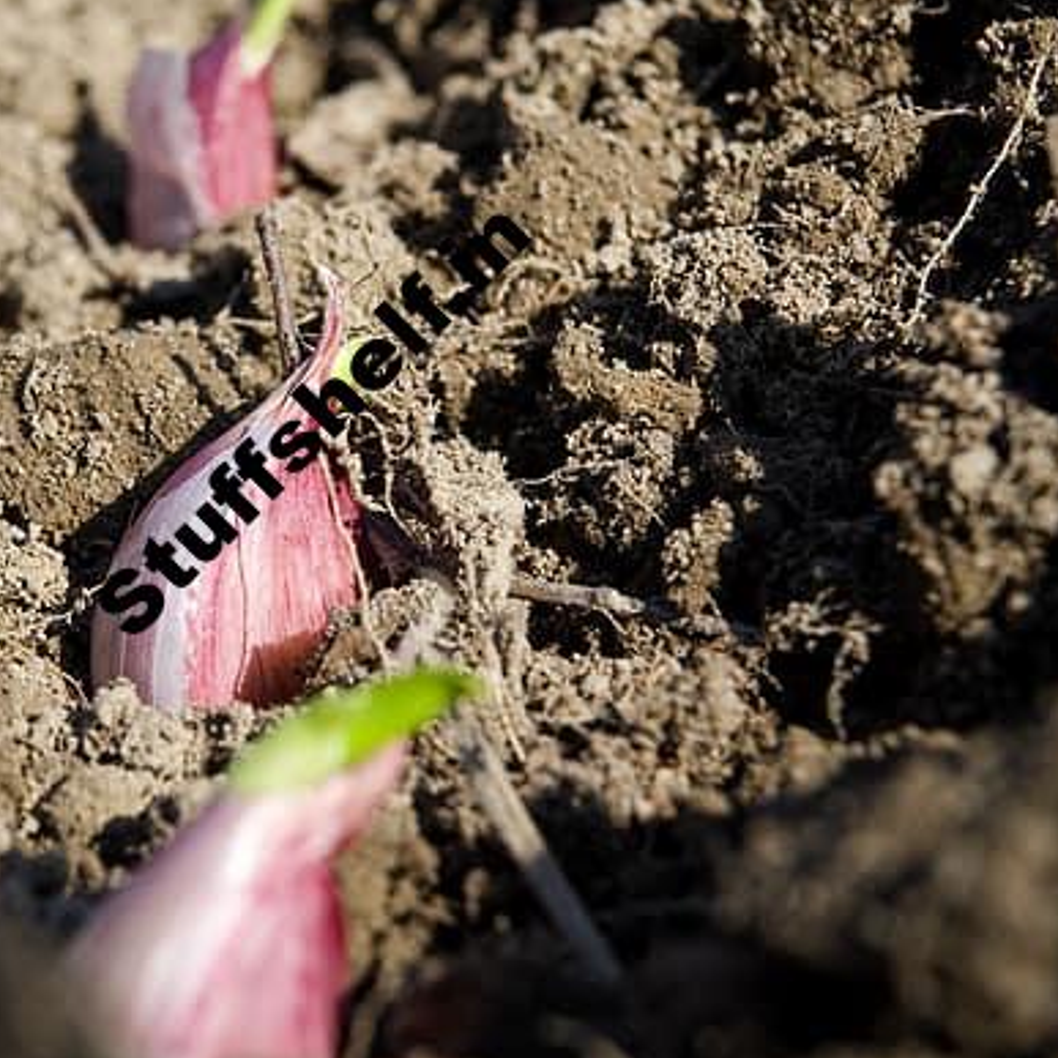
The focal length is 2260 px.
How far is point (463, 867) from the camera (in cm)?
14.7
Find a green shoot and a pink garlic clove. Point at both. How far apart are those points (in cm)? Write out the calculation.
Green shoot: pixel (348, 728), depth ≈ 13.4 cm
Pink garlic clove: pixel (255, 898), depth ≈ 13.2 cm
Offset in the image plane ≈ 1.1 cm
Depth offset = 13.4 - 13.2 = 0.2 cm
Total distance = √(offset in the image plane² + depth offset²) = √(1.1² + 0.2²) = 1.1 cm
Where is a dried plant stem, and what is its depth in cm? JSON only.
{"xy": [512, 816], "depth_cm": 14.5}
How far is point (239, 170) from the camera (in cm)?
20.5
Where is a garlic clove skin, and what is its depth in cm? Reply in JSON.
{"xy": [252, 575], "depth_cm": 16.3}
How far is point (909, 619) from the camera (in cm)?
14.9
